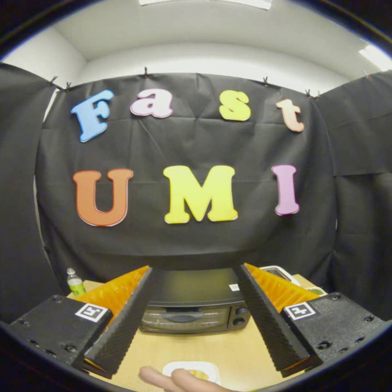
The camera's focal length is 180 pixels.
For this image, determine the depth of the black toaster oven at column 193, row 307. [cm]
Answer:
35.2 cm.
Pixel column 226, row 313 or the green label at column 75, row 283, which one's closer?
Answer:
Pixel column 226, row 313.
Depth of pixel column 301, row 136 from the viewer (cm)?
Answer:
94.0 cm.
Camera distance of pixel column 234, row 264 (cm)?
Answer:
78.8 cm.
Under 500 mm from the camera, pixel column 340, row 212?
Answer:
No.
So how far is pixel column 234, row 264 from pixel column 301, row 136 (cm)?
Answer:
96.9 cm.
